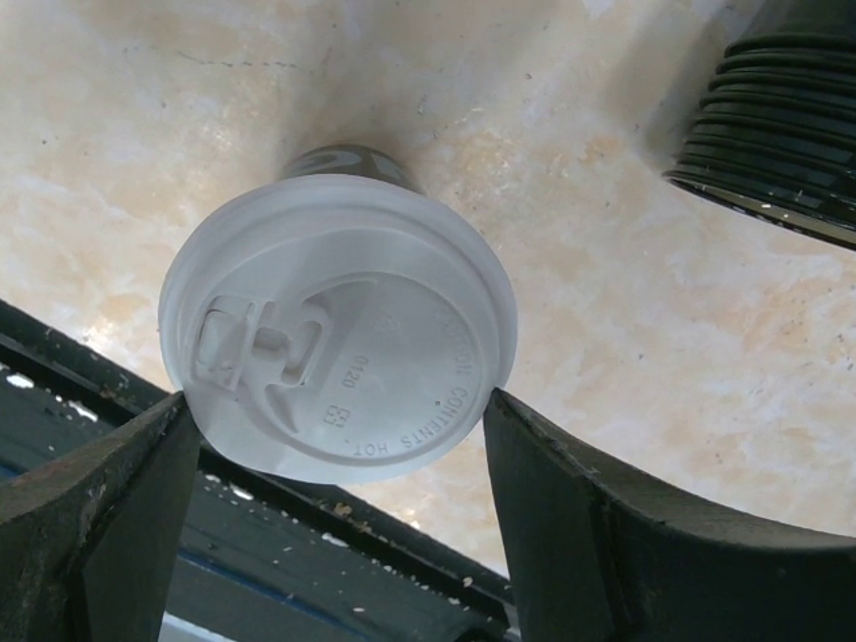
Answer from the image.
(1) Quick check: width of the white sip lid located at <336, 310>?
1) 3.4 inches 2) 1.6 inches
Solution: 1)
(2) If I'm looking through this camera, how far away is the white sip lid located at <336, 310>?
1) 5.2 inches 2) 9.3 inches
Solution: 1)
